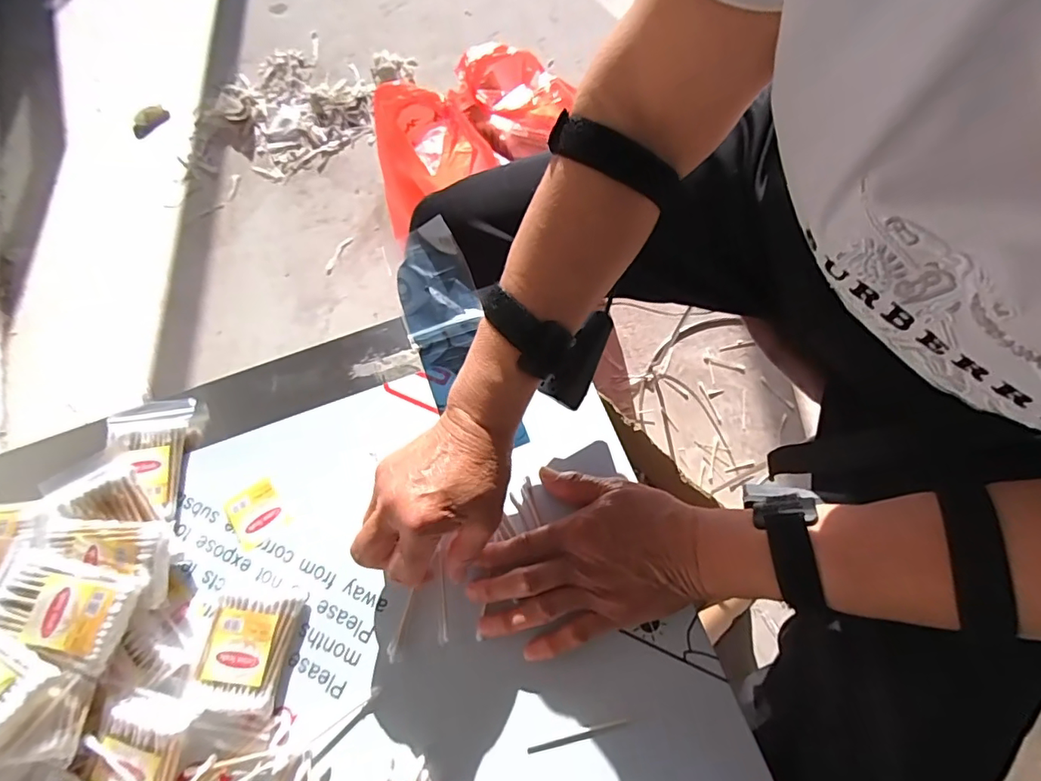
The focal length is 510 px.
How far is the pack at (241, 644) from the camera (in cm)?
34.7
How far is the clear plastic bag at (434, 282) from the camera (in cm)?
44.3
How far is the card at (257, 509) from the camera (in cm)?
38.9
